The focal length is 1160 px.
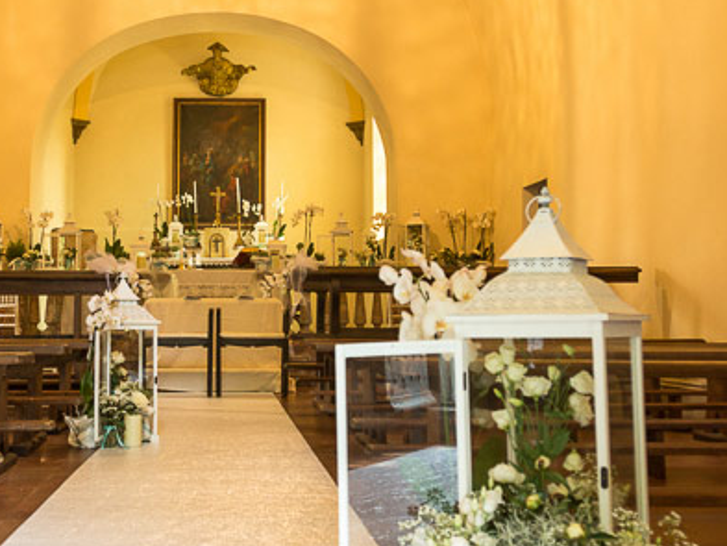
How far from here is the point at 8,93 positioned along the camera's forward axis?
11.4 metres

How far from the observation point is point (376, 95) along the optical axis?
39.5 ft

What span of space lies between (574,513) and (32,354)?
2.15 meters

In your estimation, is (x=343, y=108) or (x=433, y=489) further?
(x=343, y=108)

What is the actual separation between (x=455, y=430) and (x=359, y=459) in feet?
0.84

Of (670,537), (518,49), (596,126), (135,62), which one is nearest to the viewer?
(670,537)

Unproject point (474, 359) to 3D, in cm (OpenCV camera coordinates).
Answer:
(23, 18, 251)

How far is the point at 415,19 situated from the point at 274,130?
568 centimetres

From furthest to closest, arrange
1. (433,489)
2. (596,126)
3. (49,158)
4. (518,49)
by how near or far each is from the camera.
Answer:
1. (49,158)
2. (518,49)
3. (596,126)
4. (433,489)

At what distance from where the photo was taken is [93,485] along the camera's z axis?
459 cm

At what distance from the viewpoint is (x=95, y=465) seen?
5186 mm

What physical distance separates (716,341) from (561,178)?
2.89 meters

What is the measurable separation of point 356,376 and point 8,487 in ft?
7.87

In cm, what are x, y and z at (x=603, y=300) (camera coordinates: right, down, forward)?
(48, 5, 243)

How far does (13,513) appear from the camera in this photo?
3996 mm

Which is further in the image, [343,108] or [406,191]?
[343,108]

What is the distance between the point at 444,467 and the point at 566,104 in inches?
292

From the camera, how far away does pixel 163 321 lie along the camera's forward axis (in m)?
9.80

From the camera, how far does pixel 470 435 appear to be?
2519mm

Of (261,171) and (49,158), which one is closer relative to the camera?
(49,158)

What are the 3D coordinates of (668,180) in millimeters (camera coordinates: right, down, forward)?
(1953, -604, 7711)

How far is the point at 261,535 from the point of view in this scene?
3.66m

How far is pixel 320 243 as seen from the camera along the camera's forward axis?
53.0ft
